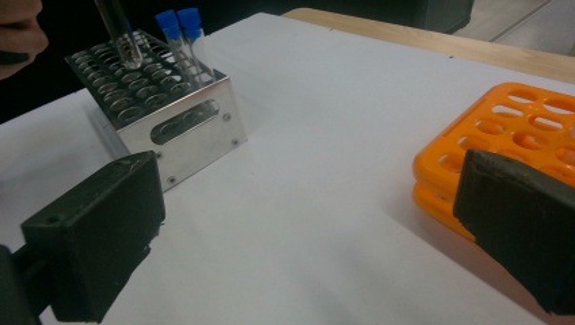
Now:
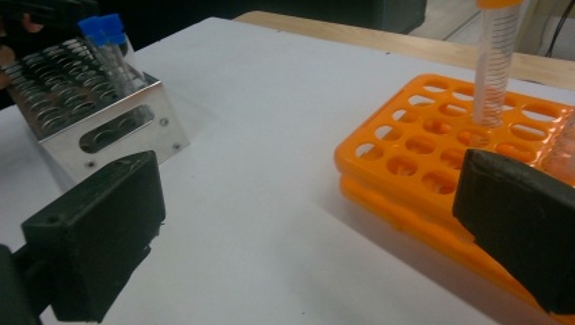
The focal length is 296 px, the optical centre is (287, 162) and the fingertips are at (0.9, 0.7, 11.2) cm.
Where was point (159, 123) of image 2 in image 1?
[222, 118]
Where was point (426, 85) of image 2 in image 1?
[511, 95]
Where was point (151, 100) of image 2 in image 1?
[217, 96]
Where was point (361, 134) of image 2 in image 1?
[443, 143]
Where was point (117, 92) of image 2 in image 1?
[185, 86]
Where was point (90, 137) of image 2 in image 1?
[158, 129]
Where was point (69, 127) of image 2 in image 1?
[144, 118]
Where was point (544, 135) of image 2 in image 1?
out of view
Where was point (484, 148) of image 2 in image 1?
out of view
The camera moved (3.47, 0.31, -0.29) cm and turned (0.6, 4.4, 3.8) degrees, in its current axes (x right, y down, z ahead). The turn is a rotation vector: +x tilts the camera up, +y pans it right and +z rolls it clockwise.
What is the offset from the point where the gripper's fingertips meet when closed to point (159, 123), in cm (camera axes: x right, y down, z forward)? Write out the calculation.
Same point in image 1: (222, 118)
Lens distortion: small
With the camera's turn undone = (222, 118) rotated by (-0.6, -4.4, -3.8) degrees = (195, 126)
Disparity in x = 195 - 159 = 36 px
Pixels from centre = 195 - 287 = -92 px
Depth = (focal length · move right - pixels from centre · move ahead) / disparity = (296 · 3.47 - (-92) · (-0.29)) / 36 = (1027.12 - 26.68) / 36 = 1000.44 / 36 = 27.8 cm
Right of the camera = (x - centre x) · depth / focal length = (159 - 287) · 27.8 / 296 = -12.0 cm
Down from the camera = (y - centre y) · depth / focal length = (123 - 162) · 27.8 / 296 = -3.7 cm
Offset = (right, down, depth) - fingertips = (-12.0, -3.7, 27.8) - (0.9, 0.7, 11.2) = (-12.9, -4.4, 16.6) cm
Between the fingers? no
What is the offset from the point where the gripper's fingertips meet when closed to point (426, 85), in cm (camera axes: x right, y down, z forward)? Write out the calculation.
Same point in image 1: (511, 95)
Lens distortion: small
With the camera's turn undone = (511, 95) rotated by (-0.6, -4.4, -3.8) degrees = (472, 88)
Disparity in x = 472 - 426 = 46 px
Pixels from centre = 472 - 287 = 185 px
Depth = (focal length · move right - pixels from centre · move ahead) / disparity = (296 · 3.47 - 185 · (-0.29)) / 46 = (1027.12 - (-53.65)) / 46 = 1080.77 / 46 = 23.5 cm
Right of the camera ≈ 11.2 cm
Down from the camera ≈ -6.1 cm
Offset = (right, down, depth) - fingertips = (11.2, -6.1, 23.5) - (0.9, 0.7, 11.2) = (10.3, -6.8, 12.3) cm
Between the fingers? no
